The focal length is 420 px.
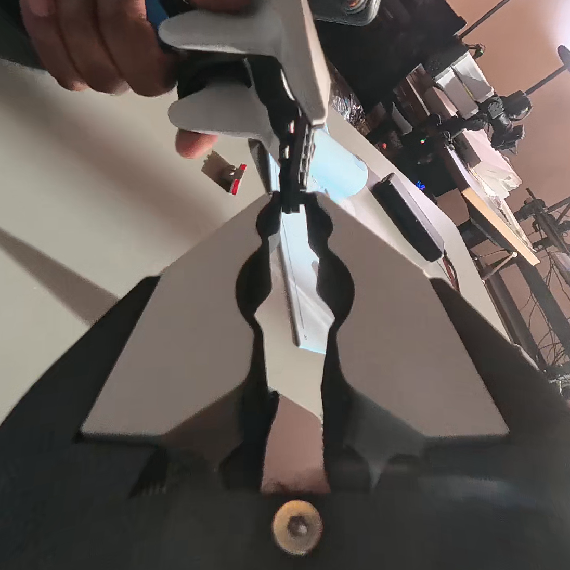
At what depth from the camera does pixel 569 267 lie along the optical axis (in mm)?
2532

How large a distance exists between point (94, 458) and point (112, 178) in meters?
0.183

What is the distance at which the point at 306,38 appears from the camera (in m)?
0.143

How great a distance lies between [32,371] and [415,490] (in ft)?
0.454

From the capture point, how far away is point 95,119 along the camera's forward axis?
227mm

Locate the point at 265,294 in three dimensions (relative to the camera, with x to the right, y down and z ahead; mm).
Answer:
(-5, 2, 114)

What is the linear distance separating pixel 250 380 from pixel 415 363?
30 mm

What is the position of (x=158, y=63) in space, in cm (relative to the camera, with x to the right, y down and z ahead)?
(-6.0, -10.7, 19.3)

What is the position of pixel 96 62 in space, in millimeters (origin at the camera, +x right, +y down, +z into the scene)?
(-89, -106, 191)

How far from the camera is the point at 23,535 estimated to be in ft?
0.188

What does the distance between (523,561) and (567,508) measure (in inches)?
0.54

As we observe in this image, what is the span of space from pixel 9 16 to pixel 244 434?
10.39 inches

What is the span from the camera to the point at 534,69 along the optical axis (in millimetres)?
4181

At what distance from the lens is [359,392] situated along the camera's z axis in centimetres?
7.3

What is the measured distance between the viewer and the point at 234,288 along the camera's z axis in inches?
3.70

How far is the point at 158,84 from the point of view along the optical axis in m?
0.200

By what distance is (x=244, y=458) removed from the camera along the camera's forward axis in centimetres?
20.0

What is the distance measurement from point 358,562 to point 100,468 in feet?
0.122
